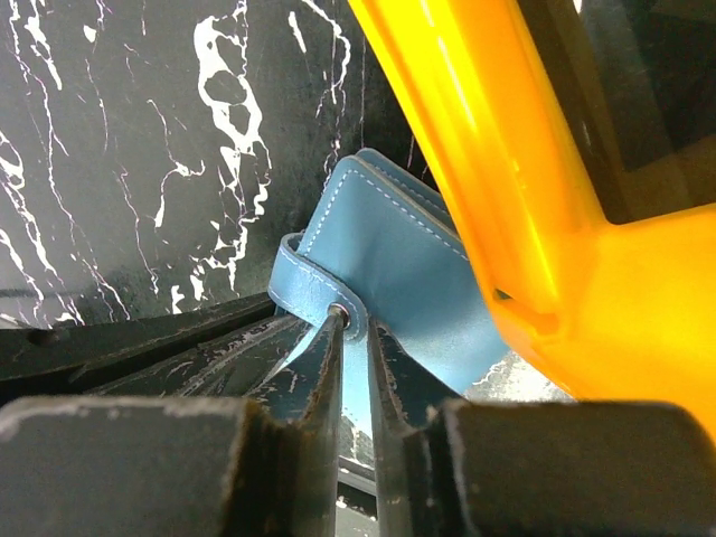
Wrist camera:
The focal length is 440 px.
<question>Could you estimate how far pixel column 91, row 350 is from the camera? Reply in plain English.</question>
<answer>The estimated depth of pixel column 91, row 350 from the camera is 12.4 centimetres.</answer>
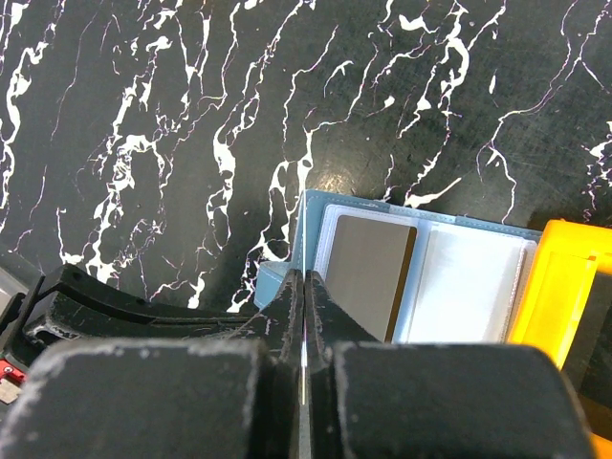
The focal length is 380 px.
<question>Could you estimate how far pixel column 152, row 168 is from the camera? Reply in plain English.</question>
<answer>The estimated depth of pixel column 152, row 168 from the camera is 29.4 centimetres.</answer>
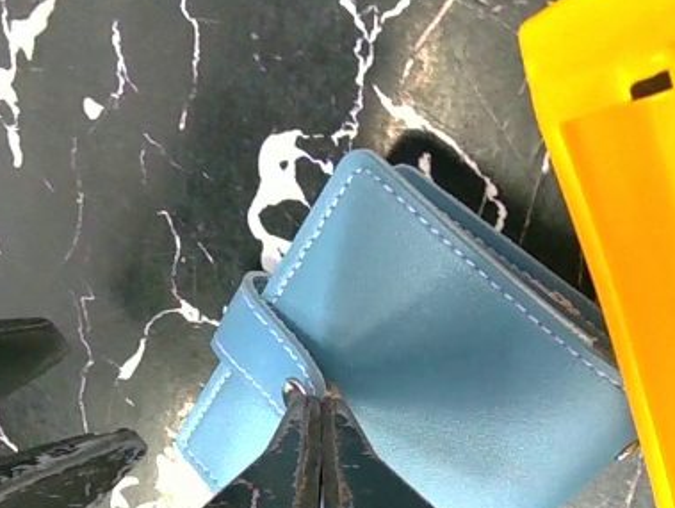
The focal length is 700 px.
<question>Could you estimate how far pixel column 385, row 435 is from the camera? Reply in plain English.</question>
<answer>The estimated depth of pixel column 385, row 435 from the camera is 14.5 centimetres.</answer>
